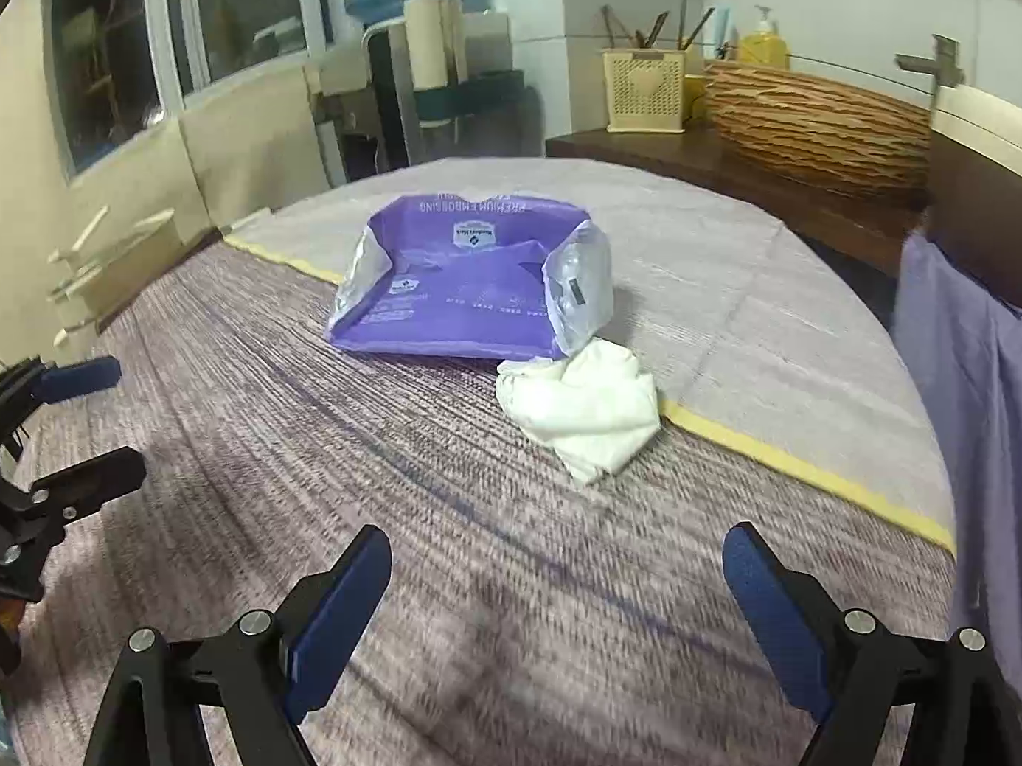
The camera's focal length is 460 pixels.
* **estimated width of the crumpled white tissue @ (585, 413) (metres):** 0.059
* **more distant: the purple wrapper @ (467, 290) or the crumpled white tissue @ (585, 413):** purple wrapper
